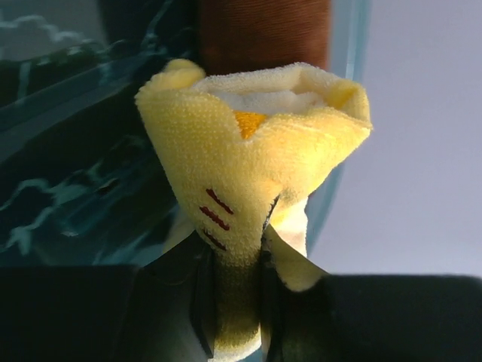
Checking the brown towel at (246, 35) against the yellow towel at (246, 142), the one nearer my gripper is the yellow towel.
